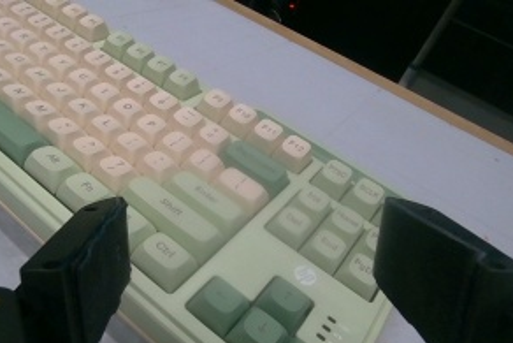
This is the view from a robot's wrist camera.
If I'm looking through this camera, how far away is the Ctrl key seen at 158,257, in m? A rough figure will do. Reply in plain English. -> Relative to the camera, the Ctrl key seen at 158,257 sits at a depth of 0.15 metres.
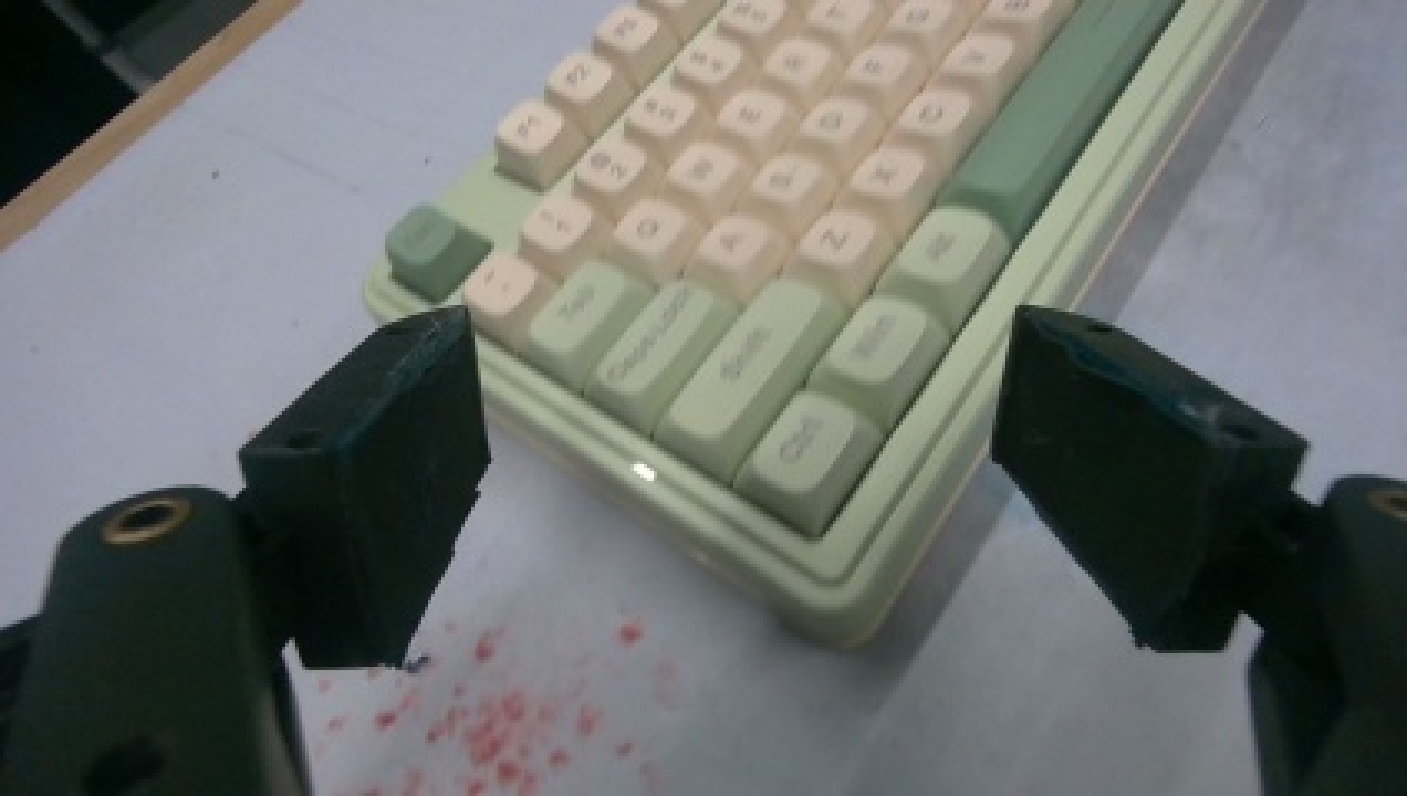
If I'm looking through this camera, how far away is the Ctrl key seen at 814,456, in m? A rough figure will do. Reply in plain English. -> Relative to the camera, the Ctrl key seen at 814,456 sits at a depth of 0.12 metres.
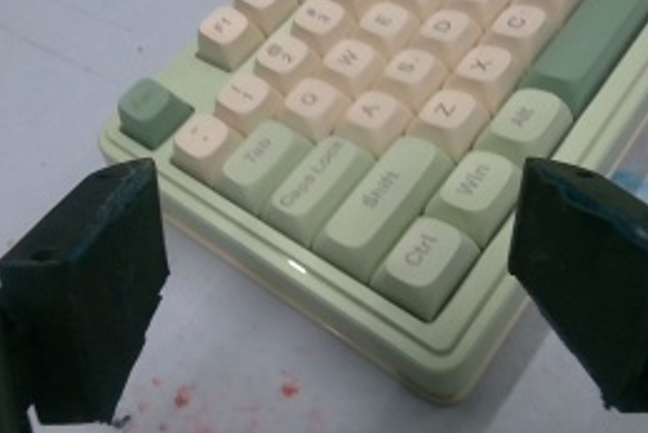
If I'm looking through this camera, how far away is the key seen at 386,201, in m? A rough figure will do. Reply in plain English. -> Relative to the camera, the key seen at 386,201 sits at a depth of 0.14 metres.
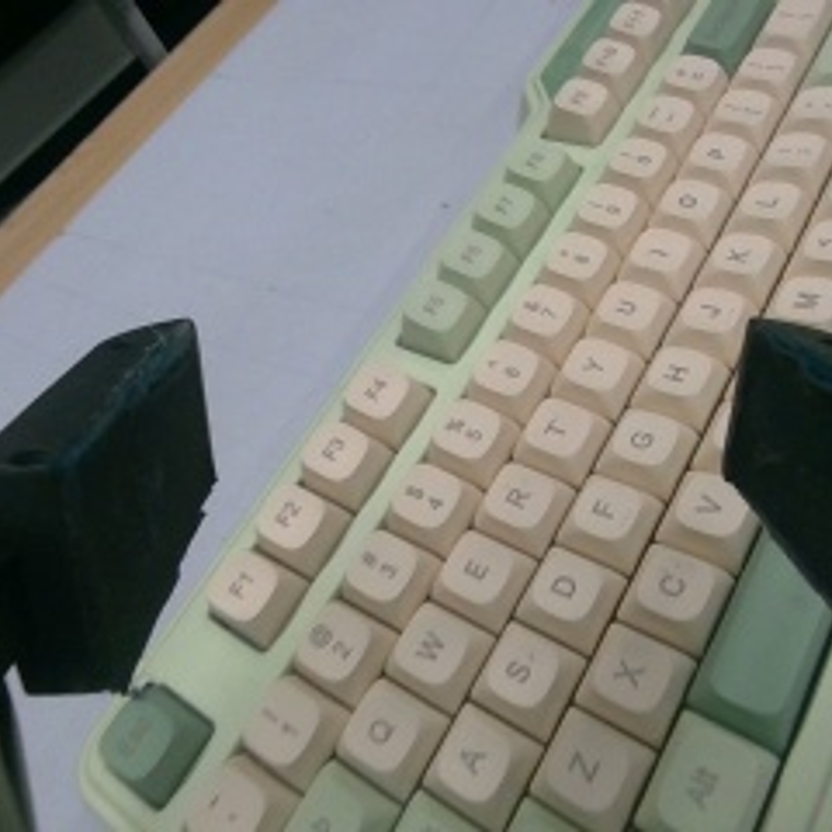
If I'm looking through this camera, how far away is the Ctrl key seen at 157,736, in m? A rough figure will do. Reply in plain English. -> Relative to the camera, the Ctrl key seen at 157,736 sits at a depth of 0.16 metres.
